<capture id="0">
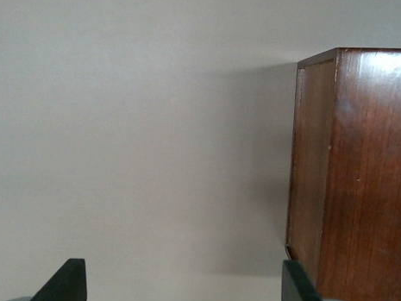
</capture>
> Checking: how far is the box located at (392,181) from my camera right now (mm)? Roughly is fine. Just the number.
390
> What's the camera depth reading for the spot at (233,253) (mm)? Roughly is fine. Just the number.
643
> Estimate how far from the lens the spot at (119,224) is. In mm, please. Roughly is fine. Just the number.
649
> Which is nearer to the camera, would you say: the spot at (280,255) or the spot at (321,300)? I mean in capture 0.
spot at (321,300)
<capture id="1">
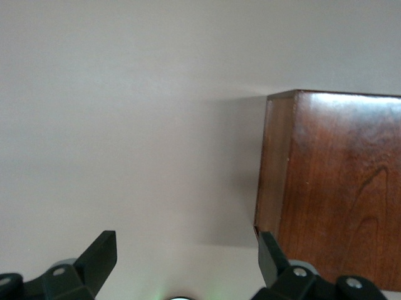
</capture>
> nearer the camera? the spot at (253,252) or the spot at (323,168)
spot at (323,168)
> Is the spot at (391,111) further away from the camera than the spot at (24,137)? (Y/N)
N
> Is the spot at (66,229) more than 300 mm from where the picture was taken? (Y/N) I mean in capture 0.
Y
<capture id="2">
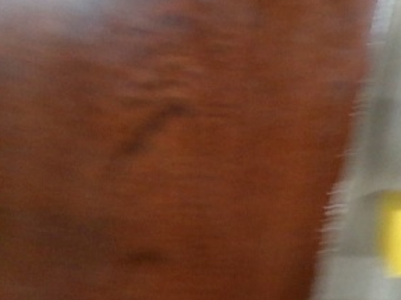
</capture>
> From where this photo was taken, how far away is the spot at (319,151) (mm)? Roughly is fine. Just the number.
300
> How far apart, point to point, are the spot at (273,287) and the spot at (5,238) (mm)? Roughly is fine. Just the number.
160
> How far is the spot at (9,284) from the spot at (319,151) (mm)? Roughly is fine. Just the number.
200
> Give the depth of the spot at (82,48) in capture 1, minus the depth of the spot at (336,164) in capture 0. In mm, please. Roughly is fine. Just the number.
193
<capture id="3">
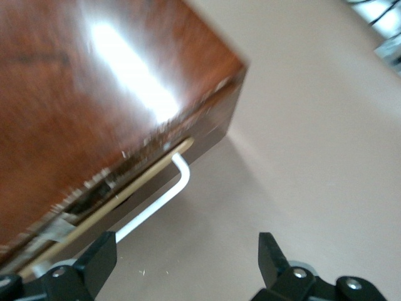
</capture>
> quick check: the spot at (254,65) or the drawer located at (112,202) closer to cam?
drawer located at (112,202)
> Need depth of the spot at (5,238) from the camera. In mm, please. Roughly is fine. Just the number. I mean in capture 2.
328
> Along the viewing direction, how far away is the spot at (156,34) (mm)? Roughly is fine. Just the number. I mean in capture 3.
197
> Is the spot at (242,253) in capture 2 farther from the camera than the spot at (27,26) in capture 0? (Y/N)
N
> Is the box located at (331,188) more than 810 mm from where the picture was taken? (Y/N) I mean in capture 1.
N
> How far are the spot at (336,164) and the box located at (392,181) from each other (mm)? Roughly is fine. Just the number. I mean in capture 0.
69
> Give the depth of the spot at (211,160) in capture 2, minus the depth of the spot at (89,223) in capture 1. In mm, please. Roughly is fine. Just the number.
-357
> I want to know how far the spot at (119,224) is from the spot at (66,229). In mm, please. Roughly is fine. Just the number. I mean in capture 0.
107
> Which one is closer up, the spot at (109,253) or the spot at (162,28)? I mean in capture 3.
spot at (109,253)
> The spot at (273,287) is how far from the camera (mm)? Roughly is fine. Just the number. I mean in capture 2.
317
